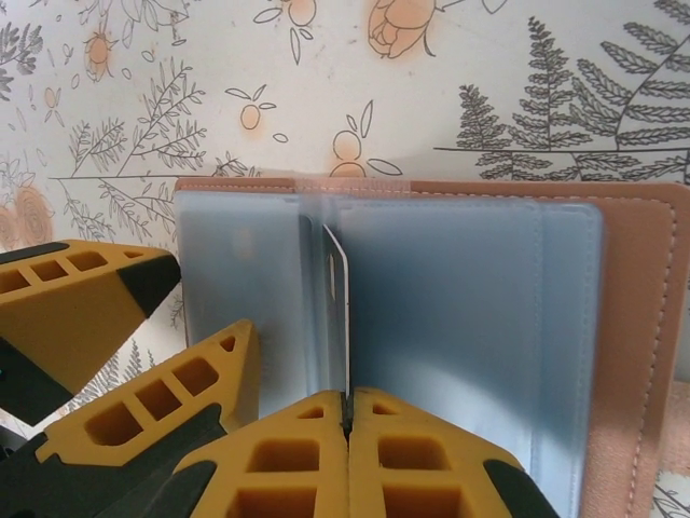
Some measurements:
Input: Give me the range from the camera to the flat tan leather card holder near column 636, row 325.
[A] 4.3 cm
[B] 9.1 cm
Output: B
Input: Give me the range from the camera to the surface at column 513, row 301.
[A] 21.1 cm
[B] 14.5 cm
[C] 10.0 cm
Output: C
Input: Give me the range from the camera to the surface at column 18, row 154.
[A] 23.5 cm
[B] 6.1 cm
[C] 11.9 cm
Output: A
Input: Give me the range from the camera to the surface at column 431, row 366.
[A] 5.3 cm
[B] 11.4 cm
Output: B
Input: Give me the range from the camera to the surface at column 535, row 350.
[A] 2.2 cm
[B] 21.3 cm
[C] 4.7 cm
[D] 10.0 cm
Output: D
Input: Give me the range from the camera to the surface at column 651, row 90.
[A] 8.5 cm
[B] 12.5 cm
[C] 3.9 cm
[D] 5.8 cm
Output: A
